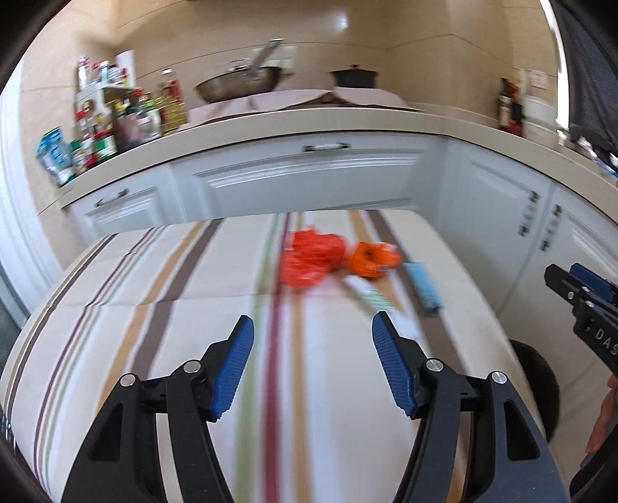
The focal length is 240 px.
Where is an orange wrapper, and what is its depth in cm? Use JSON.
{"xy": [371, 259], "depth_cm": 25.0}
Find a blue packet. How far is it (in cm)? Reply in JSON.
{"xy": [423, 286], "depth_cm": 22.9}
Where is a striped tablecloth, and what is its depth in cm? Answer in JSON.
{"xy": [155, 310], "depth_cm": 23.2}
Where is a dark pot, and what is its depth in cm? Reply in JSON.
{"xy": [353, 77], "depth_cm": 66.4}
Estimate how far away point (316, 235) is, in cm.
25.8
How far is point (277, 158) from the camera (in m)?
0.547
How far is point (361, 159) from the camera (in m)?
0.601
